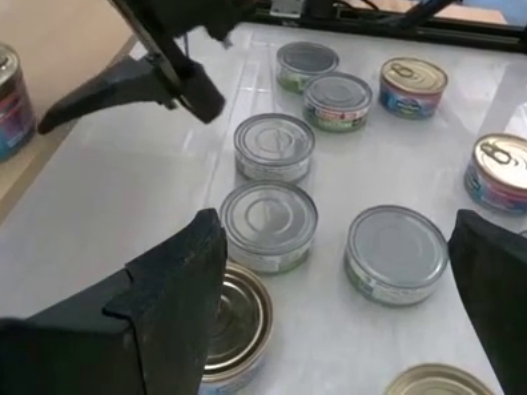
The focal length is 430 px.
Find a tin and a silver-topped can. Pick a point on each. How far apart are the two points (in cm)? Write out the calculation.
Tin: at (413, 81), depth ≈ 54.2 cm
Silver-topped can: at (309, 60), depth ≈ 58.2 cm
Difference across the image ≈ 13.4 cm
Depth difference = 58.2 − 54.2 = 4.0 cm
Total distance = √(difference across the image² + depth difference²) = √(13.4² + 4.0²) = 14.0 cm
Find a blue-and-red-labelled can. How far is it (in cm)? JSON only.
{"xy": [513, 170], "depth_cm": 42.6}
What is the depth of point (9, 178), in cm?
23.0
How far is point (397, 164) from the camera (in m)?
0.488
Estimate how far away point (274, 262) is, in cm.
35.2
